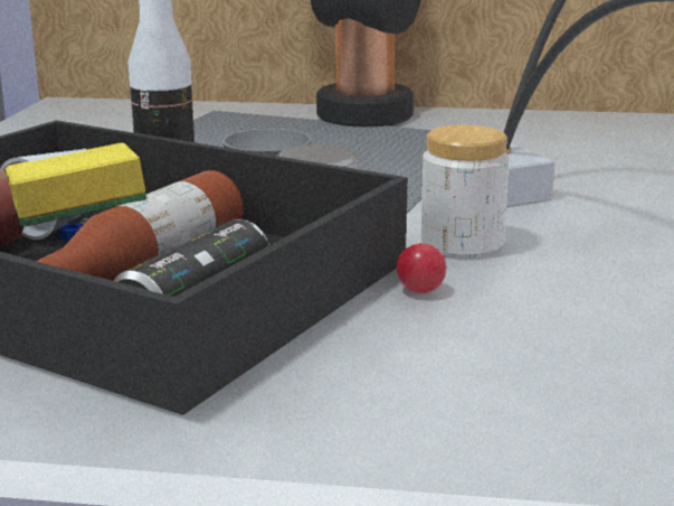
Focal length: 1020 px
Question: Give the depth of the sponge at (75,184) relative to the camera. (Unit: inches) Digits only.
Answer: 31.6

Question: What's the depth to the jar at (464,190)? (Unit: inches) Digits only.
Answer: 33.9

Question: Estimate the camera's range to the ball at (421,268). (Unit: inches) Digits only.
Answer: 31.2

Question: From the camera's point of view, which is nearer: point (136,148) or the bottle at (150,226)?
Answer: bottle at (150,226)

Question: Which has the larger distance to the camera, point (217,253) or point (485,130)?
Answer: point (485,130)

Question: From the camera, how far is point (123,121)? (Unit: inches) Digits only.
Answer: 53.4

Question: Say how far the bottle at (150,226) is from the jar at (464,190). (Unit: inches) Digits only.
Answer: 10.3

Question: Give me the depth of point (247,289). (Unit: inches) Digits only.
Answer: 26.3

